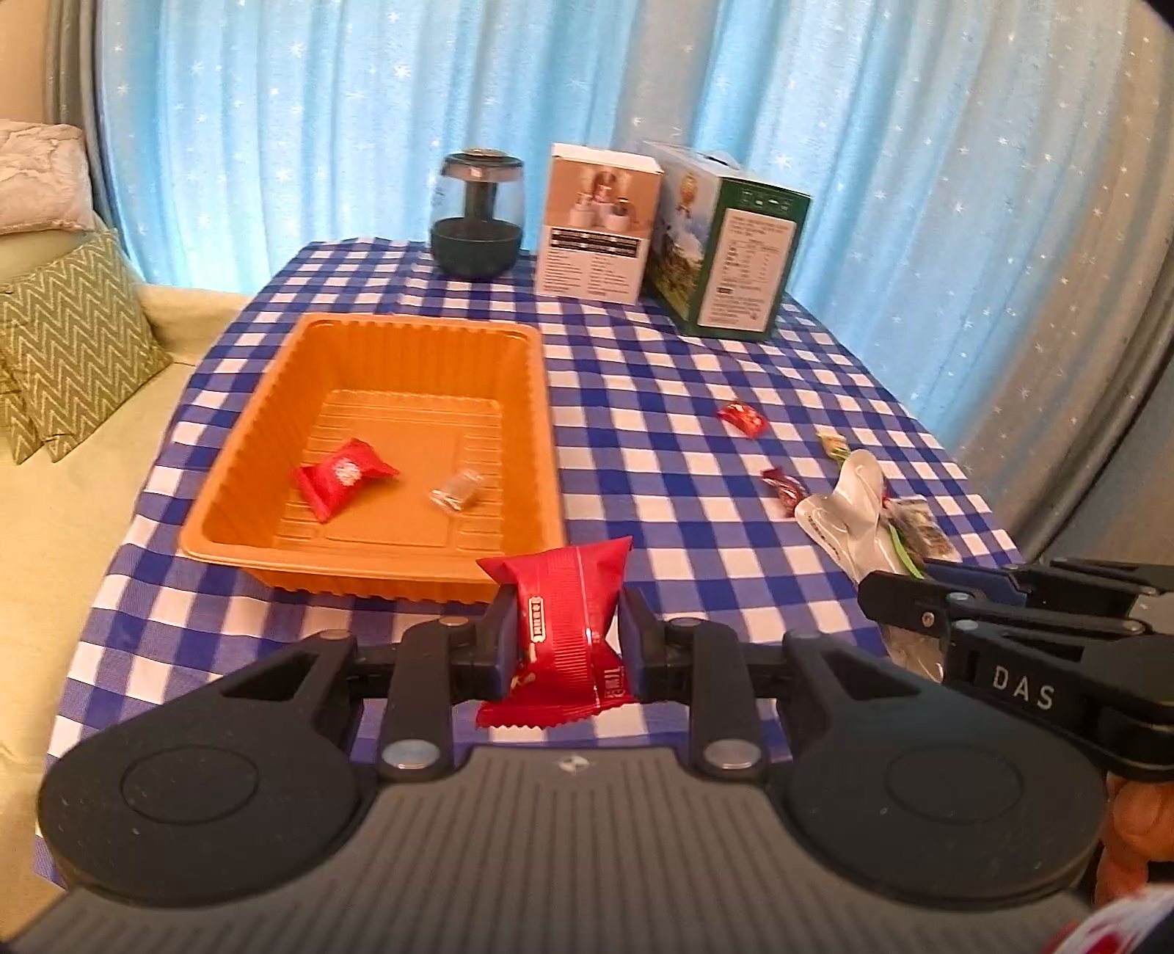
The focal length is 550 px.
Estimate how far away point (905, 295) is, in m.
0.882
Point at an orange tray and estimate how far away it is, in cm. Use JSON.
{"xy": [446, 395], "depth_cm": 48.0}
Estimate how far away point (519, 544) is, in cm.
33.2
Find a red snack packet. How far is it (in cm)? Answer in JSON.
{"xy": [569, 677], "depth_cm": 13.4}
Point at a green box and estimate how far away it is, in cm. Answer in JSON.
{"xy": [727, 230], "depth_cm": 56.2}
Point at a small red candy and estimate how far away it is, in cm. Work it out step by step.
Location: (748, 419)
Opposite edges: (725, 405), (764, 430)
Size in the image = sqrt((764 - 725)**2 + (430 - 405)**2) = 46 px
Actual size ~ 4.5 cm
Distance = focal length * actual size / size in the image = 550 * 4.5 / 46 = 53.8 cm
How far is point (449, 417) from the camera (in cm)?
46.1
